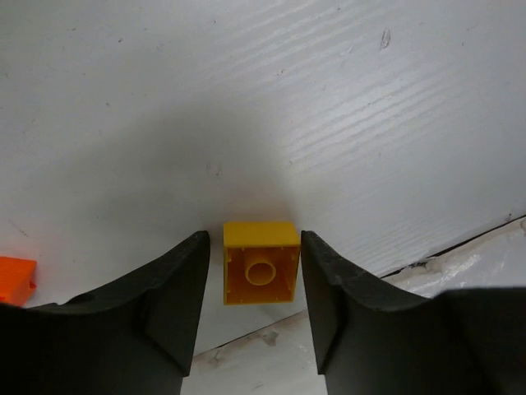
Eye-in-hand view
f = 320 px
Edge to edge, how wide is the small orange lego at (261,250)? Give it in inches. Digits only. 1.2
